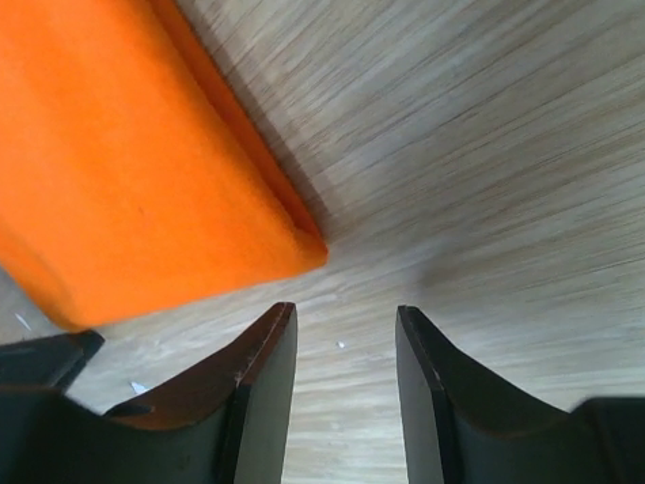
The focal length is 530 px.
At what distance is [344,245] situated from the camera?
0.157 meters

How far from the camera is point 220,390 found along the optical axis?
8.5 cm

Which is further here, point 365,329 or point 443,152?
point 365,329

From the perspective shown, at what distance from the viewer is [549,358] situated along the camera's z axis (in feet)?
0.450

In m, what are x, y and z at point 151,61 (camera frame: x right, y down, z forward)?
(-0.044, -0.046, 0.140)

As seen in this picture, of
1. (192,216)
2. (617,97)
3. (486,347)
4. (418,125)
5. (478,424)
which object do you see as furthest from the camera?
(192,216)

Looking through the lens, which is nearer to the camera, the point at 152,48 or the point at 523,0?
the point at 523,0

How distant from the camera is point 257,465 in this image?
90mm

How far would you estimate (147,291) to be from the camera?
221 millimetres

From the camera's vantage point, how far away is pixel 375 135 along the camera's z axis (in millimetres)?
129

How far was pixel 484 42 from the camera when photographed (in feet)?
0.334

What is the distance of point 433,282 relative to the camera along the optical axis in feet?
0.476

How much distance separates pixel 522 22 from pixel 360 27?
0.035 meters

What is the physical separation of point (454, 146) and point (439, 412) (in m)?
0.064

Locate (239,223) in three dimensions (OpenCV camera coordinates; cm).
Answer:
(-2.5, -0.5, 16.2)

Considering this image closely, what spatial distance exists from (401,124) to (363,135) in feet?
0.038

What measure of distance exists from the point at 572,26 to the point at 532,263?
0.054 meters

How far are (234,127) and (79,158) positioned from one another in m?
0.073

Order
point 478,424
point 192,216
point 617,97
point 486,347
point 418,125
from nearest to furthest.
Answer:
point 478,424 < point 617,97 < point 418,125 < point 486,347 < point 192,216

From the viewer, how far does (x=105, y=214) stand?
0.200 meters

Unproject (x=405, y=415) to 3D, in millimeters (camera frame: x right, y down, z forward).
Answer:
(19, 39, 119)

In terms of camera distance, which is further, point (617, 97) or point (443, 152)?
point (443, 152)

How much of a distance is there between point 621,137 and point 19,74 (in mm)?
178
